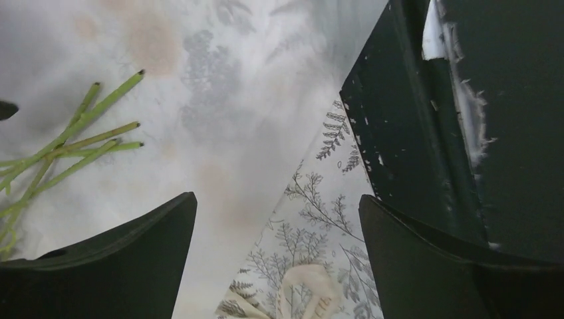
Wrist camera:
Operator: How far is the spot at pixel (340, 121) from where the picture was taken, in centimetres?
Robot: 18.5 centimetres.
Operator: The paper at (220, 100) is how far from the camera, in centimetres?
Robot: 20.0 centimetres.
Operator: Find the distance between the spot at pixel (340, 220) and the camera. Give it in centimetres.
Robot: 21.6 centimetres.
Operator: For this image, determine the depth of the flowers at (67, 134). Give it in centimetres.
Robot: 23.4 centimetres.
